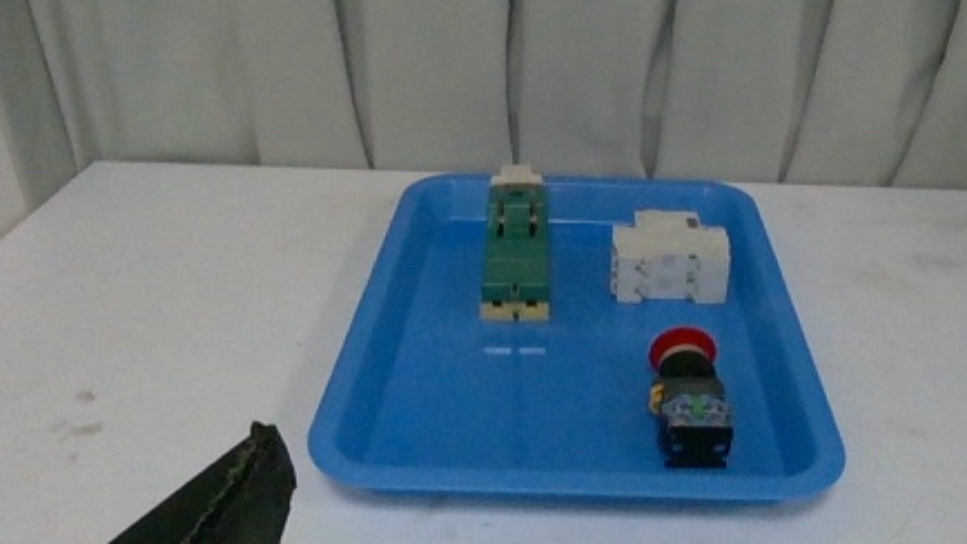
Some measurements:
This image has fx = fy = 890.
Horizontally, the gripper falls on this side of the blue tray near [426, 377] in the photo: right
If the blue tray near [426, 377] were picked up and set down at the button, it would have traveled across the image to the right.
